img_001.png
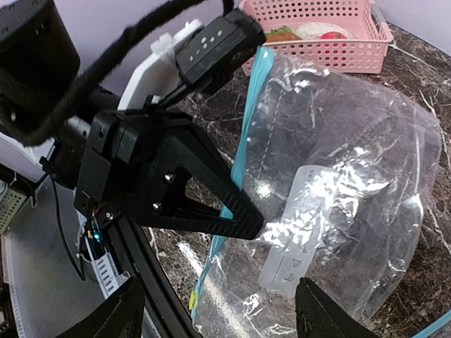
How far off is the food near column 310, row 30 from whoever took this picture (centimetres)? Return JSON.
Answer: {"value_cm": 39.9}
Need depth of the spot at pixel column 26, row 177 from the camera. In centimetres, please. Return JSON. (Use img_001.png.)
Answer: {"value_cm": 54.3}
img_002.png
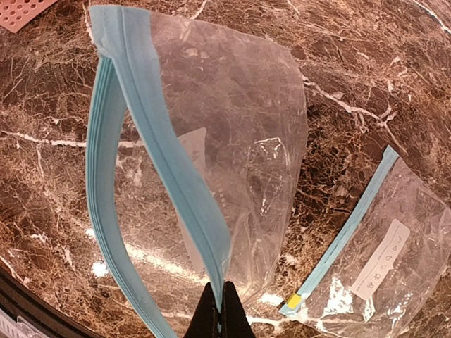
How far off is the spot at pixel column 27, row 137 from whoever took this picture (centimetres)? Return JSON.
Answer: {"value_cm": 22.9}
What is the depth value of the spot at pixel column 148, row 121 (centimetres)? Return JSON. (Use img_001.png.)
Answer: {"value_cm": 12.2}
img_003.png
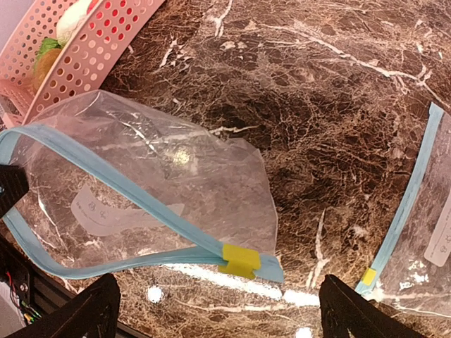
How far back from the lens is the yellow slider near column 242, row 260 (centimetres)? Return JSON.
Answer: {"value_cm": 9.4}
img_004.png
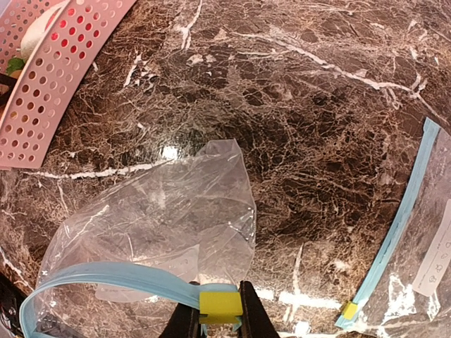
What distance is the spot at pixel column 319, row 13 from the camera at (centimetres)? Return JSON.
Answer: {"value_cm": 19.3}
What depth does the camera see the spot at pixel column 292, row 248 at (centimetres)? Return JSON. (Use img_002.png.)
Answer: {"value_cm": 20.9}
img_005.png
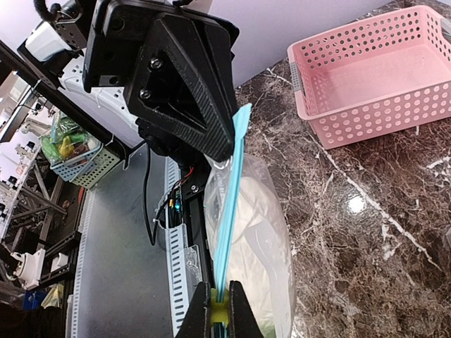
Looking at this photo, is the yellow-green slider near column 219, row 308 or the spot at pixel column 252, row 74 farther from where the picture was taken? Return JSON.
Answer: {"value": "spot at pixel column 252, row 74"}
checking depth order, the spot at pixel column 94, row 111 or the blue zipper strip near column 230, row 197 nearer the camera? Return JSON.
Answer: {"value": "blue zipper strip near column 230, row 197"}
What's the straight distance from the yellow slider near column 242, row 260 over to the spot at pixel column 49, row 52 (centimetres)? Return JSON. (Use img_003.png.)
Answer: {"value_cm": 35.2}
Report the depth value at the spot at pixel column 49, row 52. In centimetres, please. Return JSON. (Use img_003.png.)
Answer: {"value_cm": 25.0}
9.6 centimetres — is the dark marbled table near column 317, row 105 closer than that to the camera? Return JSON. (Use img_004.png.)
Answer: {"value": false}
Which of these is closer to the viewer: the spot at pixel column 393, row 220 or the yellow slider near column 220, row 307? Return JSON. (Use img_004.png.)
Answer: {"value": "yellow slider near column 220, row 307"}
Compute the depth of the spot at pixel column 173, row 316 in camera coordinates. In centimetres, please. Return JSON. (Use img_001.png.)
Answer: {"value_cm": 29.9}
